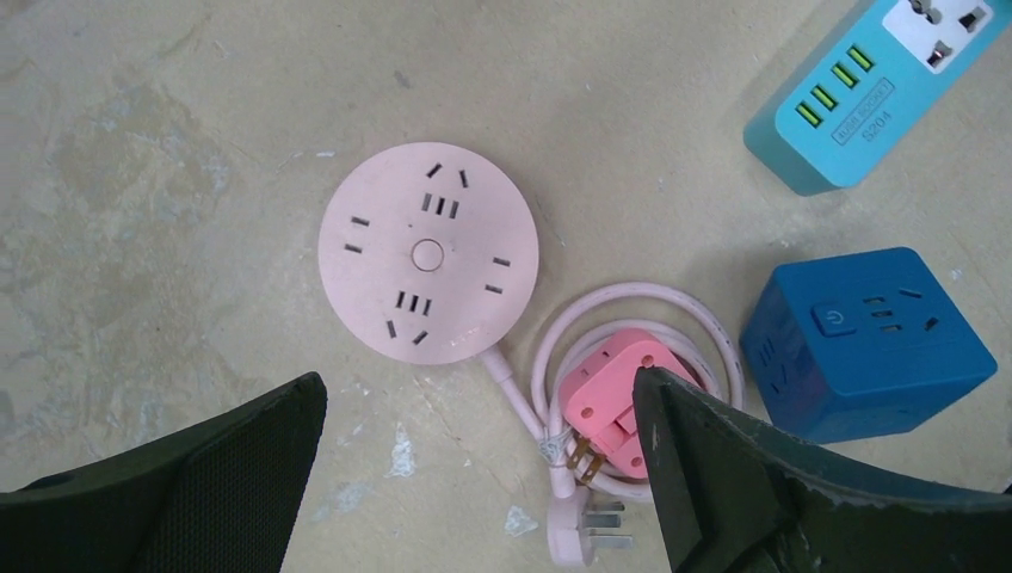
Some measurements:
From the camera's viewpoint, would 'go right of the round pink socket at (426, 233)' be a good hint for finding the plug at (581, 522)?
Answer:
yes
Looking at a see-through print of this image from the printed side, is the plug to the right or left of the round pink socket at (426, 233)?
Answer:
right
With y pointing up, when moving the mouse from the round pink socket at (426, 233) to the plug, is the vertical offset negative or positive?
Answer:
negative
